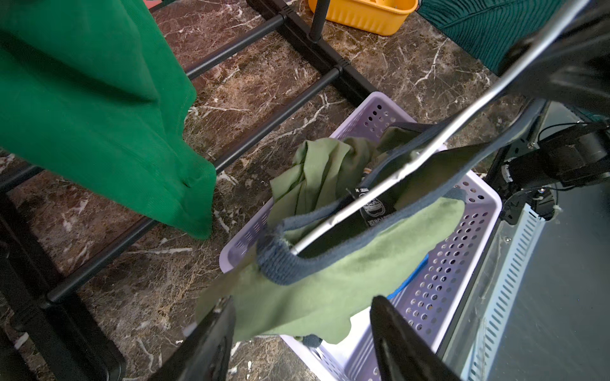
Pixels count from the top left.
How far away from the fingertips is the lavender basket at [426, 302]?

28.7 cm

